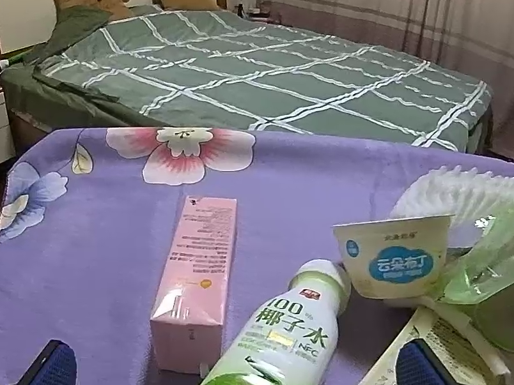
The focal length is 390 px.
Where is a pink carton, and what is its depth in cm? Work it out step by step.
Pixel: (194, 271)
Opposite edges: (160, 281), (228, 288)
Size in pixels = sqrt((228 - 160)^2 + (288 - 281)^2) = 68 px
Physical size ≈ 3.9 cm
Depth = focal length * physical size / size in pixels = 390 * 3.9 / 68 = 22.4 cm
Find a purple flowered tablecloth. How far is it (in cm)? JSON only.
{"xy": [81, 265], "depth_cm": 29.7}
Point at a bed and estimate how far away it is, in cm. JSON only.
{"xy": [254, 73], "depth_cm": 138.0}
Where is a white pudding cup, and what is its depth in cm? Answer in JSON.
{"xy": [394, 258], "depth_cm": 23.3}
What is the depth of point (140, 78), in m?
1.238
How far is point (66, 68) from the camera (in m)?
1.413
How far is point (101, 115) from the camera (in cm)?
115.1
